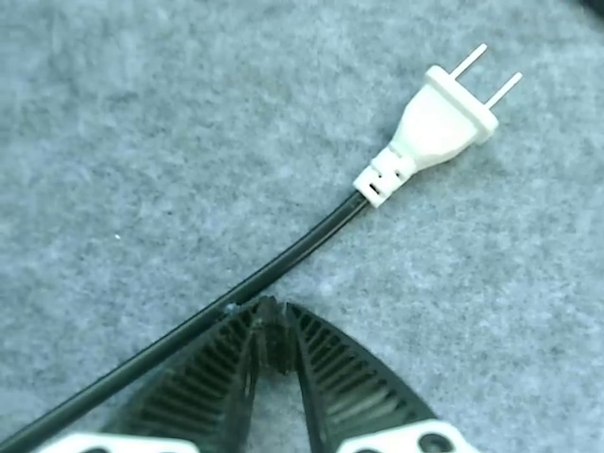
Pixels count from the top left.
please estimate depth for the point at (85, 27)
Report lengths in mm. around 119 millimetres
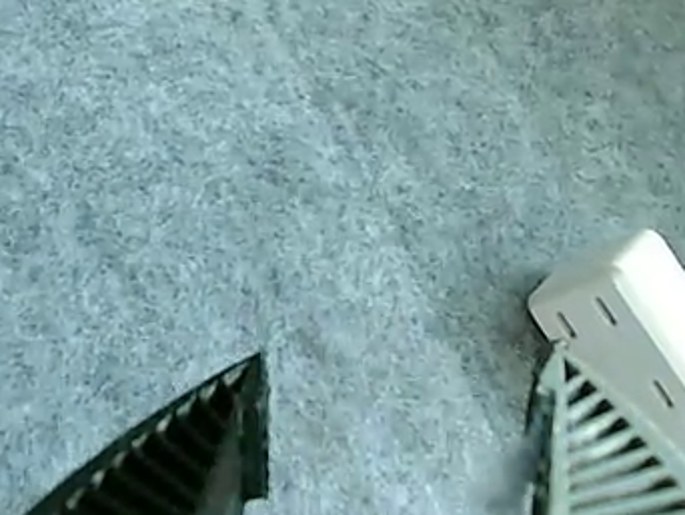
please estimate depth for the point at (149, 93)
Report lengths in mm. around 201 millimetres
